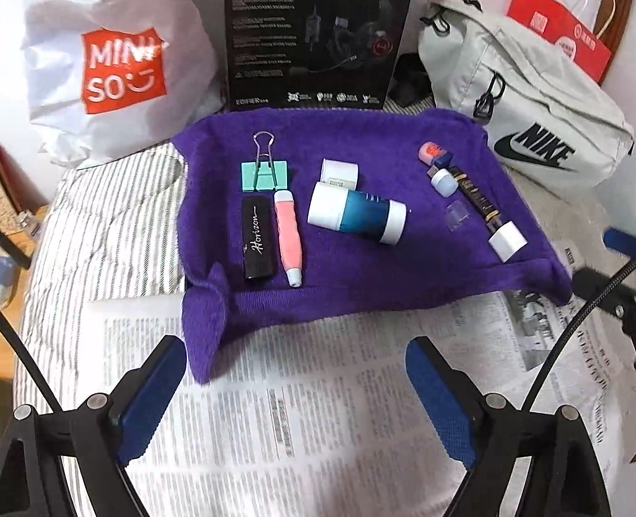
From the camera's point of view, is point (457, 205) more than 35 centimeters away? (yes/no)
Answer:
no
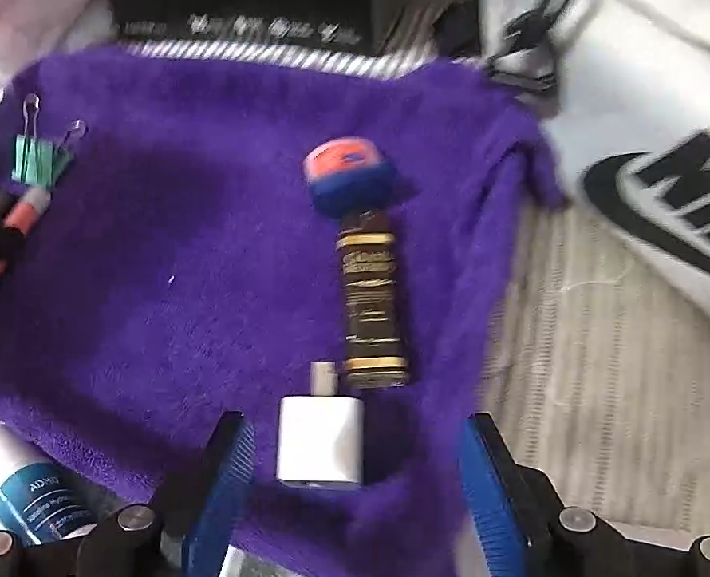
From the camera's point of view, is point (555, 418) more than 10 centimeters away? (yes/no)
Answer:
yes
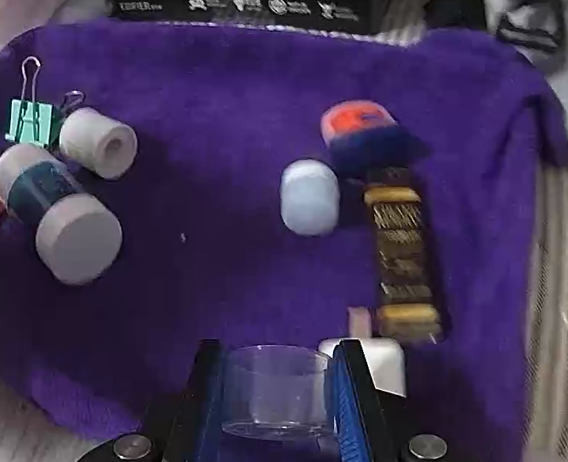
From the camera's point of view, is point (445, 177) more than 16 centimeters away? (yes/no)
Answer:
yes
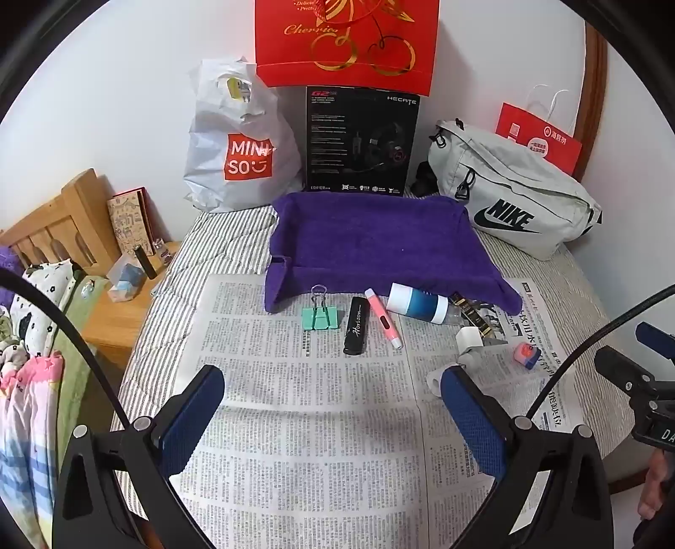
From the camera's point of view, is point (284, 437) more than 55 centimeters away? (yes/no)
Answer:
no
